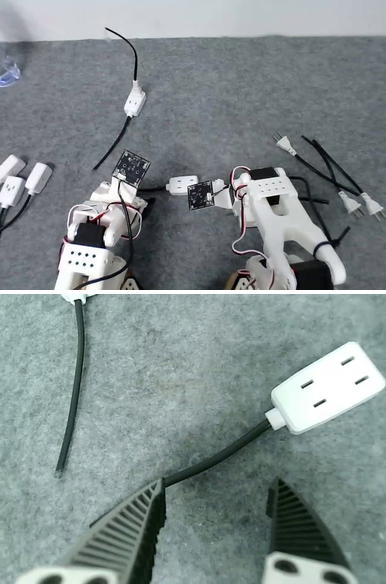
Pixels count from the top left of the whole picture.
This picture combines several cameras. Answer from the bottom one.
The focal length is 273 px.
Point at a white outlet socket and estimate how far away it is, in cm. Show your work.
Location: (328, 384)
Endpoints: (312, 362), (342, 413)
Span in pixels = √((342 − 312)² + (413 − 362)²) = 59 px
Real span ≈ 2.8 cm
Depth = focal length × real span ÷ span in pixels = 273 × 2.8 ÷ 59 = 13.0 cm
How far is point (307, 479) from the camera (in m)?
0.148
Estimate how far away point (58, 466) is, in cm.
16.8
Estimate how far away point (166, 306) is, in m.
0.163
